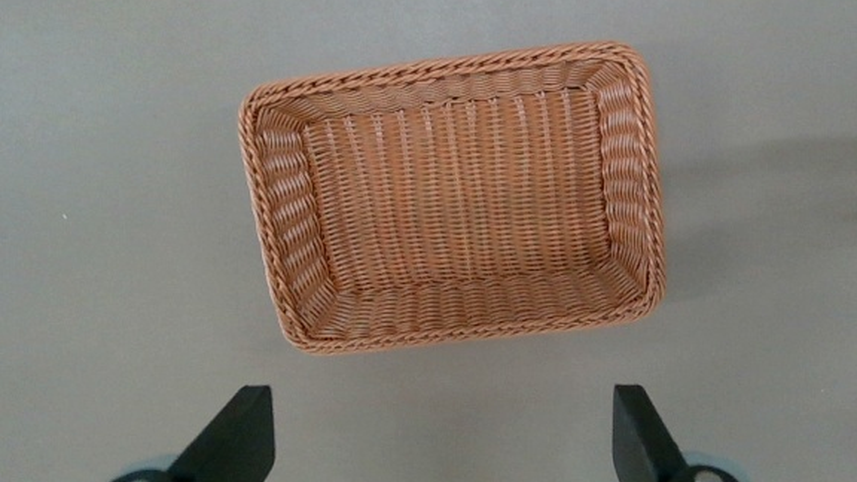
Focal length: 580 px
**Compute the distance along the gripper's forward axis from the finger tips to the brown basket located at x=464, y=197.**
378 mm

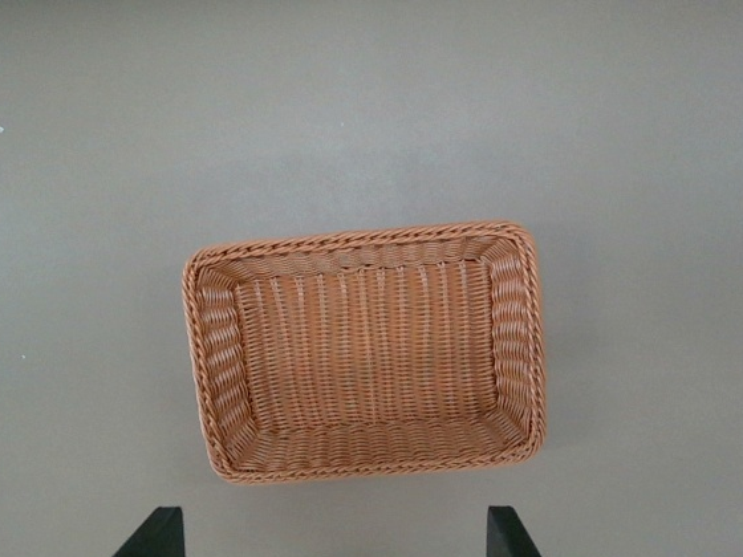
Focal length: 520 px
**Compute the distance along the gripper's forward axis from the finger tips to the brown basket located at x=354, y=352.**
393 mm

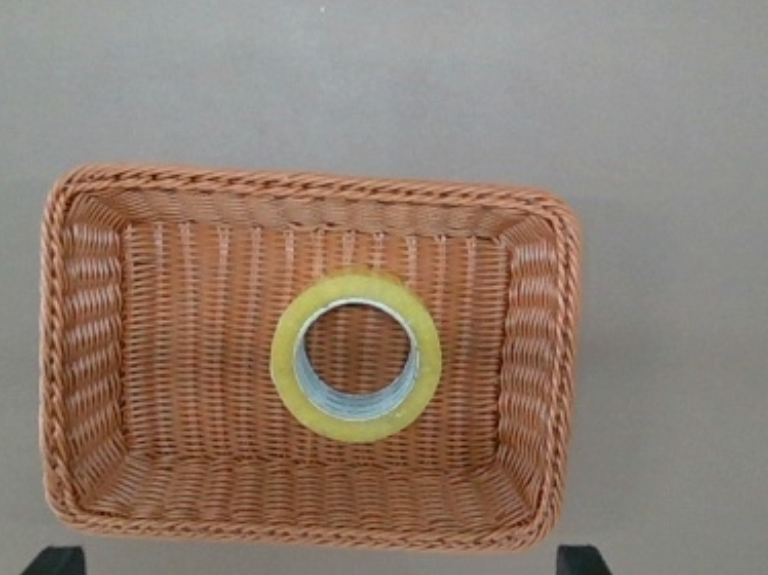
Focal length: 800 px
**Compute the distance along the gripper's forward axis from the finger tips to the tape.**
355 mm

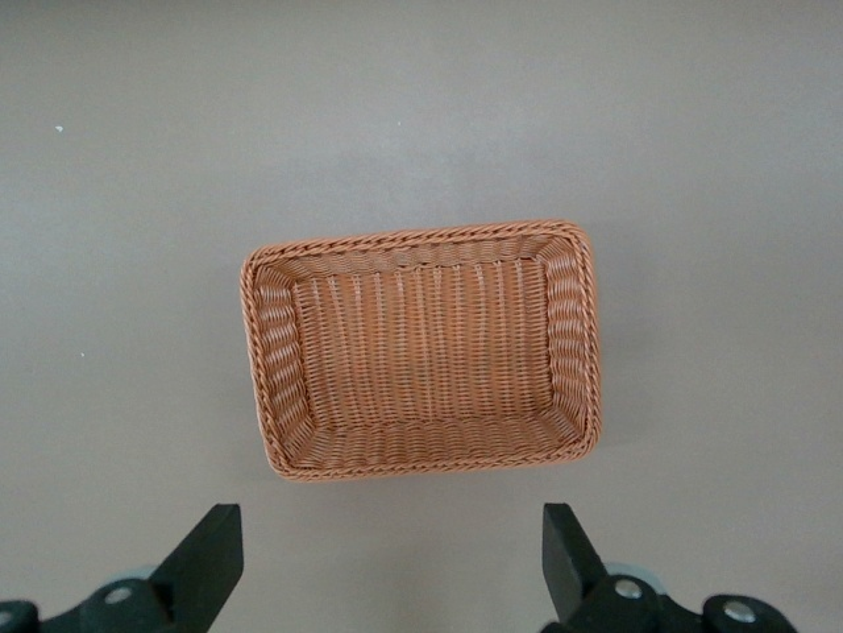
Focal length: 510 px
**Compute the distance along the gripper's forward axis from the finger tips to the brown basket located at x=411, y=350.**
393 mm

